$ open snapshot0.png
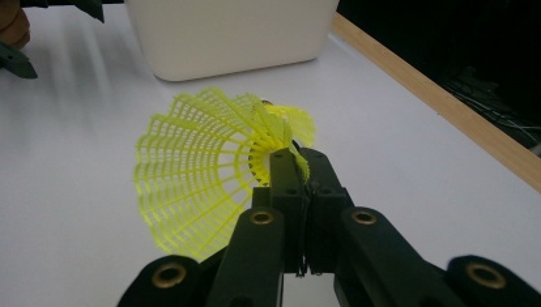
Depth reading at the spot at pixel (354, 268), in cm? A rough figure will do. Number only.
6

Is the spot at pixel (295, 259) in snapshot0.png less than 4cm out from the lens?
nope

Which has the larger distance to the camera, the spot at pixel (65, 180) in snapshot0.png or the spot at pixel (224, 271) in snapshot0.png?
spot at pixel (65, 180) in snapshot0.png

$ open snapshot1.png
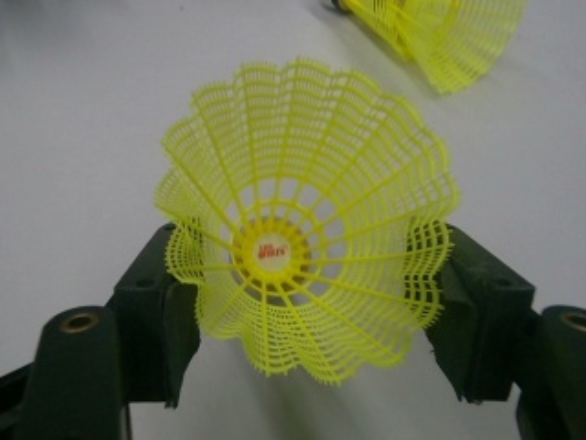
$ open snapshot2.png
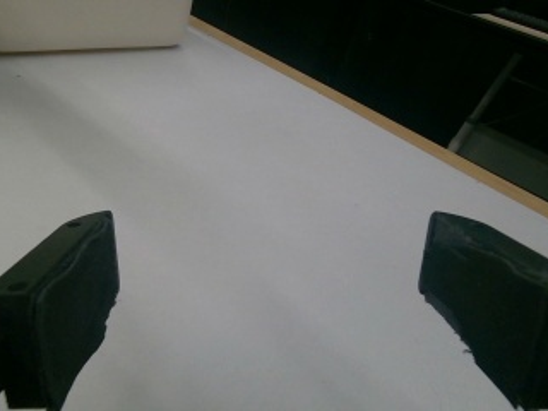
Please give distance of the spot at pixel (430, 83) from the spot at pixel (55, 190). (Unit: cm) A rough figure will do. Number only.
161

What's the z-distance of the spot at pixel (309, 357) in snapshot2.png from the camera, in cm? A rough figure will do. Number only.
18

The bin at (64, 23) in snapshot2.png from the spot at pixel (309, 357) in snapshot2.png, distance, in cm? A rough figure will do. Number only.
36

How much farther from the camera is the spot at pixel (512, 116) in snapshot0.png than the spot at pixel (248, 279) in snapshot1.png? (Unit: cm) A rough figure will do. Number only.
144

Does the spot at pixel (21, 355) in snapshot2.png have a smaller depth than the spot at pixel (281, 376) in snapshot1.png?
yep

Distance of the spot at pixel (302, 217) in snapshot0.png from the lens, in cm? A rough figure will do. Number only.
8

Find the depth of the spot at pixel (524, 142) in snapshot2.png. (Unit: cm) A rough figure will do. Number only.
155

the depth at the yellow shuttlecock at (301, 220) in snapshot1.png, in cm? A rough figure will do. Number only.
15

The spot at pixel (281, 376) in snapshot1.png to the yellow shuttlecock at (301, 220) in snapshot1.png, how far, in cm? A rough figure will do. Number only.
6

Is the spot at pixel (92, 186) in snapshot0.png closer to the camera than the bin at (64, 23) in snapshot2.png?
yep

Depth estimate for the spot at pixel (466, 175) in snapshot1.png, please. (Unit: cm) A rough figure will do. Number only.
18

